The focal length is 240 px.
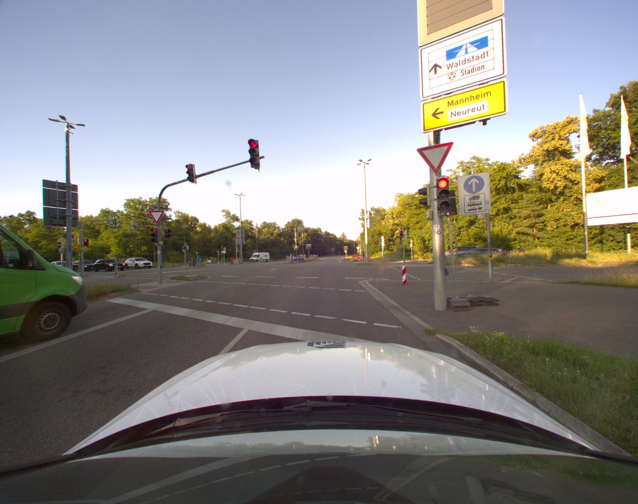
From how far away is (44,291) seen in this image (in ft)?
14.1

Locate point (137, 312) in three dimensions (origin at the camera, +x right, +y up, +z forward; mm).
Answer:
(-5007, -1633, 6427)

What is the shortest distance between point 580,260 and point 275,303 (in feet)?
62.9

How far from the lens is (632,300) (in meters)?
5.72

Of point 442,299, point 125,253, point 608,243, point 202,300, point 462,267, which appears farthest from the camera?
point 125,253

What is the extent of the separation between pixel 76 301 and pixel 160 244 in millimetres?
71224

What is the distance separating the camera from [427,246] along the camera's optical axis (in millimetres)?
43540

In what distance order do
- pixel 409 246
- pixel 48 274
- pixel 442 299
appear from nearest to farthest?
pixel 48 274
pixel 442 299
pixel 409 246

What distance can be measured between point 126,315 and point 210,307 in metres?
1.98

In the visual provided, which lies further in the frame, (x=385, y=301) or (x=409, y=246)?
(x=409, y=246)

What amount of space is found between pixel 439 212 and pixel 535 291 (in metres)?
4.74

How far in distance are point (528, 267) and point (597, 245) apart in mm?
26786

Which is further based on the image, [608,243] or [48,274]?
[608,243]

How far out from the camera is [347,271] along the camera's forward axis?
55.6ft

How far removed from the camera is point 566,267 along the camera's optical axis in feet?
46.0

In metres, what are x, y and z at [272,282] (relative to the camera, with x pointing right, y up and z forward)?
(-2.58, -1.61, 12.08)

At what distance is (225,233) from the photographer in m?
66.8

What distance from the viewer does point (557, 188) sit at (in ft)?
111

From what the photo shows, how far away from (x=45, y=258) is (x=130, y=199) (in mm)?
81365

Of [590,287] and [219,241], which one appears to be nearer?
[590,287]

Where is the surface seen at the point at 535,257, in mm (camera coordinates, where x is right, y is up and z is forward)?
(14654, -487, 16464)

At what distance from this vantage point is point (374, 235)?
6221cm

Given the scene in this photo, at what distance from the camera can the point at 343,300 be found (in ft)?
24.2
